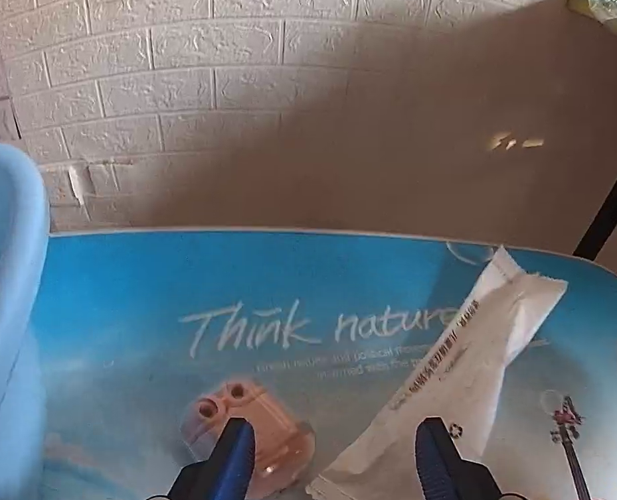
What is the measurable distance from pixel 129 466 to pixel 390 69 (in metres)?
0.577

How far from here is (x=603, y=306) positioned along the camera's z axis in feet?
0.727

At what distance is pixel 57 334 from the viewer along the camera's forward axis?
181 millimetres

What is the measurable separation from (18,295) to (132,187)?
0.691 meters

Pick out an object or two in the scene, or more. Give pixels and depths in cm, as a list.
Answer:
- light blue bowl (6, 244): 9.0 cm
- small pink case (269, 424): 12.8 cm
- long white packet (469, 364): 15.9 cm

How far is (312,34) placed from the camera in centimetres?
52.5

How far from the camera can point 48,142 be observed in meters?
0.632

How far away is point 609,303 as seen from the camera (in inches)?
8.83

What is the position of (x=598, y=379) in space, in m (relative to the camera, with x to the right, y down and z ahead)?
(0.161, 0.065, 0.176)

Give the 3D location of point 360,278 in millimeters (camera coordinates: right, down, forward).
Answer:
(28, 15, 222)

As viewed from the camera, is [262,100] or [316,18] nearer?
[316,18]

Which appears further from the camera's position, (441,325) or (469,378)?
(441,325)

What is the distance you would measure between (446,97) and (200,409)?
1.912ft

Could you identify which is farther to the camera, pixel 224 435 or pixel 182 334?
pixel 182 334

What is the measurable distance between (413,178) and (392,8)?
0.292m

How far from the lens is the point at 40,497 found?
11.7 cm

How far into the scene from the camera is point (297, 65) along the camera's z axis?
1.827 ft

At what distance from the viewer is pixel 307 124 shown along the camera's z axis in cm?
62.2
